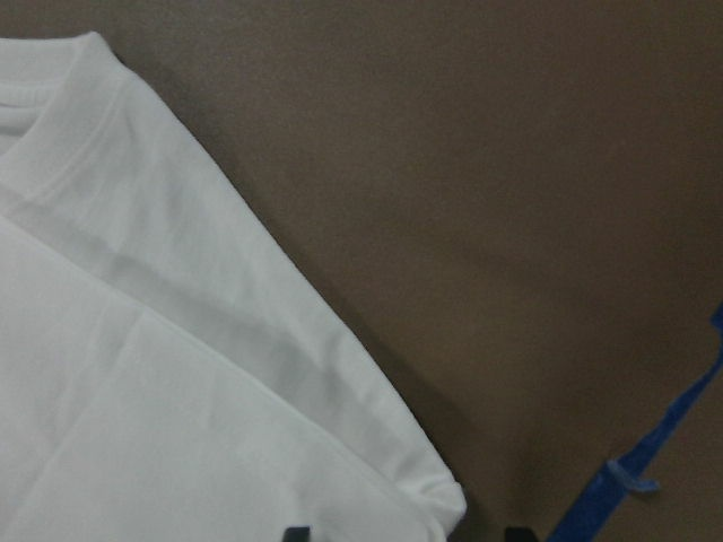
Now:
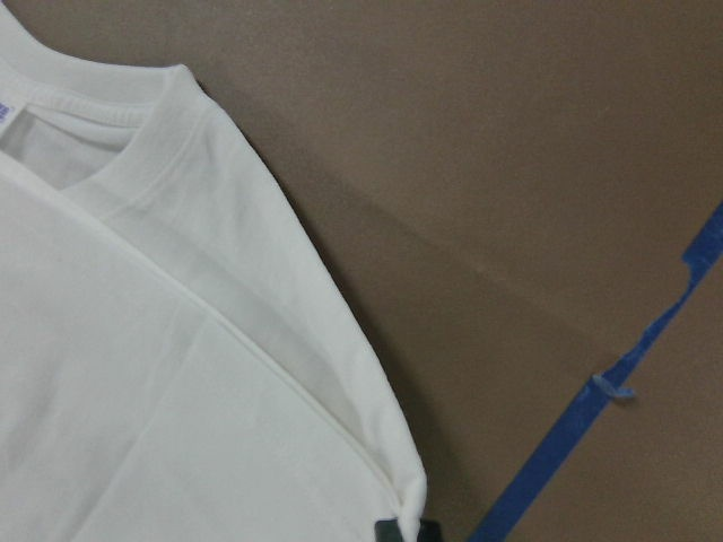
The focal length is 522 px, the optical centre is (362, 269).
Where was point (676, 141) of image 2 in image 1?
[701, 182]
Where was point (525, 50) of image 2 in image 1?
[525, 73]
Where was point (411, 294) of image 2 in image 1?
[390, 356]
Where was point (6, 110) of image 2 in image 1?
out of view
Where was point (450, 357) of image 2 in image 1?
[435, 434]
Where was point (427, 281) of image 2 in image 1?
[409, 341]
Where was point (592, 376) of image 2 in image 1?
[606, 462]
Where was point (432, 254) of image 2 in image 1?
[414, 309]
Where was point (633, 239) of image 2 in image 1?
[653, 297]
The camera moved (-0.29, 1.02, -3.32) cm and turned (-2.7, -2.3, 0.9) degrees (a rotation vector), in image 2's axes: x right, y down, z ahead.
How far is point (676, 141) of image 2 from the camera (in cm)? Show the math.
Same point in image 1: (701, 182)
Lens distortion: small
With the camera's turn undone = (701, 182) rotated by (2.7, 2.3, -0.9) degrees = (733, 148)
Shift in x = 733 - 676 = 57 px
Pixels from centre = 733 - 362 = 371 px
Depth = (focal length * move right - pixels from centre * move ahead) / shift = (522 * (-0.29) - 371 * (-3.32)) / 57 = (-151.38 - (-1231.72)) / 57 = 1080.34 / 57 = 19.0 cm
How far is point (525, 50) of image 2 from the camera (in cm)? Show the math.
Same point in image 1: (525, 73)
Lens distortion: small
With the camera's turn undone = (525, 73) rotated by (2.7, 2.3, -0.9) degrees = (548, 39)
Shift in x = 548 - 525 = 23 px
Pixels from centre = 548 - 362 = 186 px
Depth = (focal length * move right - pixels from centre * move ahead) / shift = (522 * (-0.29) - 186 * (-3.32)) / 23 = (-151.38 - (-617.52)) / 23 = 466.14 / 23 = 20.3 cm
